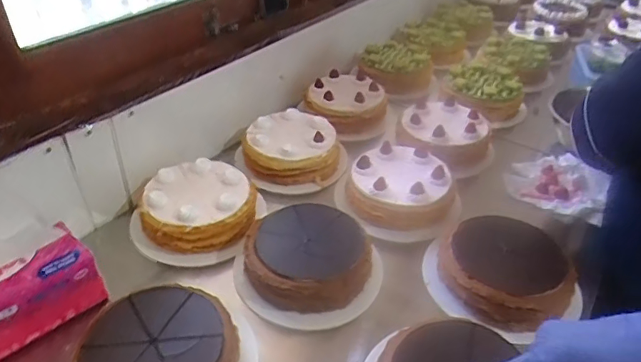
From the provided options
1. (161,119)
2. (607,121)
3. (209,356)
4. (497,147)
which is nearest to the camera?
(209,356)

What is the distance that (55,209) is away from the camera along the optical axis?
0.721 meters

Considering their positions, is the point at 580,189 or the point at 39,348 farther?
the point at 580,189

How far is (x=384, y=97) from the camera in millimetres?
1114

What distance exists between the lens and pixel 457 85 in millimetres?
1094

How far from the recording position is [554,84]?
4.270ft

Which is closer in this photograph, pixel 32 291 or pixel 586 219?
pixel 32 291

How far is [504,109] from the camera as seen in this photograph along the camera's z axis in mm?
1041

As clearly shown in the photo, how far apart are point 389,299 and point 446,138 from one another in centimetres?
35.2

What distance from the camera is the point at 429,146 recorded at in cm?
88.4

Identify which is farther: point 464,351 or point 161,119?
point 161,119

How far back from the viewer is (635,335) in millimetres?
290

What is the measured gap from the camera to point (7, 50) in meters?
0.580

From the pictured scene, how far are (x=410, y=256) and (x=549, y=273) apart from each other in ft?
0.634

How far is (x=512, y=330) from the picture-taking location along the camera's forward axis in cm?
63.5

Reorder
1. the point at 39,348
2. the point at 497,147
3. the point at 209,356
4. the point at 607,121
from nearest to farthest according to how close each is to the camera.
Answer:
the point at 209,356
the point at 39,348
the point at 607,121
the point at 497,147

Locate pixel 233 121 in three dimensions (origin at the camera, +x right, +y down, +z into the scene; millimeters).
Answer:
(-168, -115, 942)

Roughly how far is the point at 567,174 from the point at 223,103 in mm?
647

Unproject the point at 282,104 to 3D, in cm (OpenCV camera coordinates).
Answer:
(-8.0, -16.1, 102.7)

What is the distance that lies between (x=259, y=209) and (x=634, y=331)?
2.004 ft

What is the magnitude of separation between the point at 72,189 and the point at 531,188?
0.756 m

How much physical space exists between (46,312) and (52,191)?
0.637ft

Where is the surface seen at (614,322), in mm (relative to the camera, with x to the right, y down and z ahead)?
(184, 88, 308)
